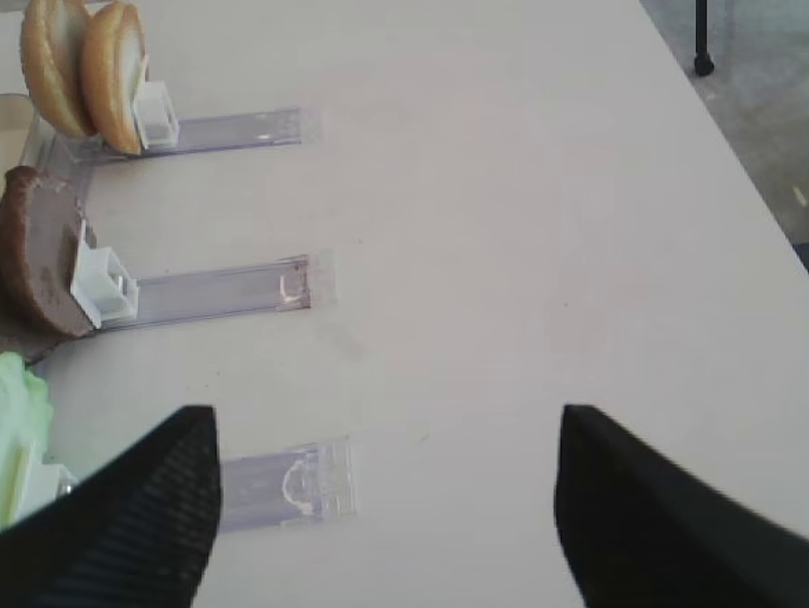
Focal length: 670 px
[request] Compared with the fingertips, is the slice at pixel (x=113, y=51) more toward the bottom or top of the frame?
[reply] The slice at pixel (x=113, y=51) is nearer the top of the frame than the fingertips.
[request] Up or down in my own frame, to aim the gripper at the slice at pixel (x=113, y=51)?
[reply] Shift up.
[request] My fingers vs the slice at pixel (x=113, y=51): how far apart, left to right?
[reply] Best guess: 14.5 cm left.
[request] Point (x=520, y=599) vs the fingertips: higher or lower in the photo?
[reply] In the photo, point (x=520, y=599) appears lower than the fingertips.
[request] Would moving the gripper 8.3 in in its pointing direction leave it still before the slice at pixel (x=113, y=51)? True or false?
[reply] True
